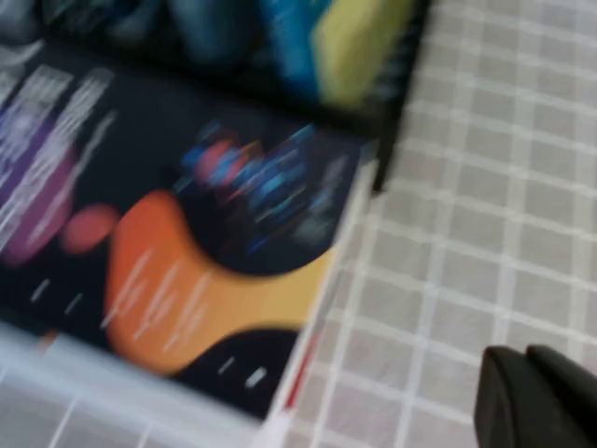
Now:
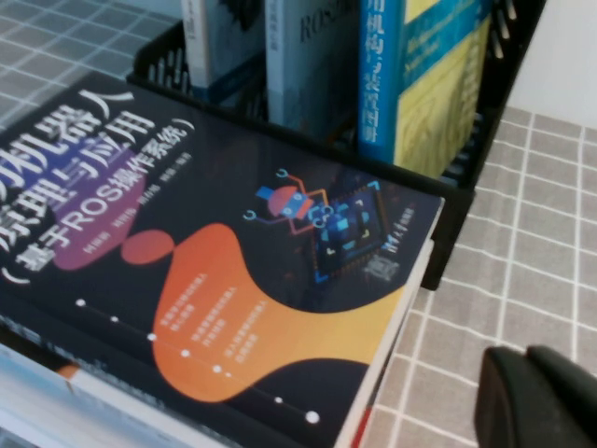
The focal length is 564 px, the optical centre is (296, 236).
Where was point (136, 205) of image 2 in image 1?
[72, 180]
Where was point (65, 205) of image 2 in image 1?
[3, 188]
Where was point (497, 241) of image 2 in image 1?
[437, 136]
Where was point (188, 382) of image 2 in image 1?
[148, 358]
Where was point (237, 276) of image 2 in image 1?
[179, 249]
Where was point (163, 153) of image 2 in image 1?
[89, 111]
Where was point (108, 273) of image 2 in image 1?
[58, 259]
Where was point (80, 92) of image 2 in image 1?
out of view
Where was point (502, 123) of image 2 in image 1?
out of view
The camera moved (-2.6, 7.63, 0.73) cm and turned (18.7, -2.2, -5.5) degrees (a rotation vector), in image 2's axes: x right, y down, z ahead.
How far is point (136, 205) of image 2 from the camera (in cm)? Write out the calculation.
In image 1: (72, 180)
Lens distortion: small
Without the rotation = (72, 180) rotated by (-18.7, 2.2, 5.5) degrees = (91, 345)
Shift in y = 345 − 205 = 140 px
Pixels from centre = 345 − 236 = 109 px
Depth = (focal length × move down − pixels from centre × move ahead) ÷ shift = (564 × 7.63 − 109 × 0.73) ÷ 140 = (4303.32 − 79.57) ÷ 140 = 4223.75 ÷ 140 = 30.2 cm
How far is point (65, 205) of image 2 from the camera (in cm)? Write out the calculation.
In image 1: (3, 188)
Lens distortion: small
Without the rotation = (3, 188) rotated by (-18.7, 2.2, 5.5) degrees = (22, 346)
Shift in y = 346 − 205 = 141 px
Pixels from centre = 346 − 236 = 110 px
Depth = (focal length × move down − pixels from centre × move ahead) ÷ shift = (564 × 7.63 − 110 × 0.73) ÷ 141 = (4303.32 − 80.3) ÷ 141 = 4223.02 ÷ 141 = 30.0 cm
